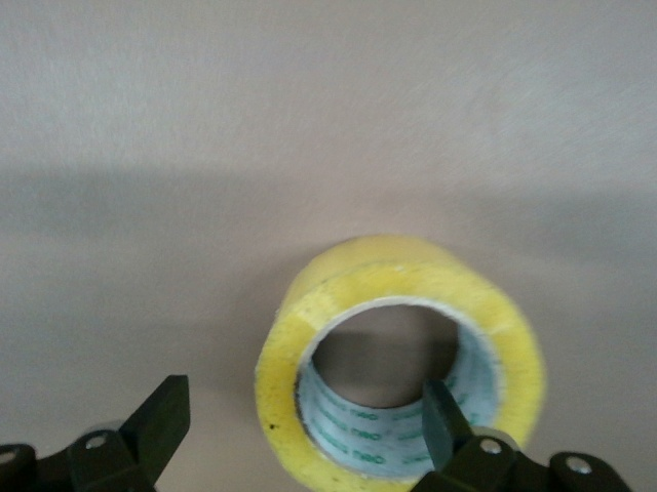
Distance of point x=460, y=466 from the lens? Answer in centimetres. Tell me briefly. 9.5 centimetres from the camera.
What's the depth of point x=79, y=87 in this frame? Answer in centimetres. Tell me briefly. Depth: 17.4 centimetres.
Depth comparison between point x=590, y=46 and the tape at x=411, y=269: which is farther? Answer in a sentence. It's point x=590, y=46.
Compute the depth of point x=202, y=200 in camera coordinates. Answer in centimetres. Answer in a sentence. The depth is 18.4 centimetres.
Find the distance between point x=109, y=106 and the camera. Answer in centimetres. Answer in a sentence. It's roughly 17.5 centimetres from the lens.
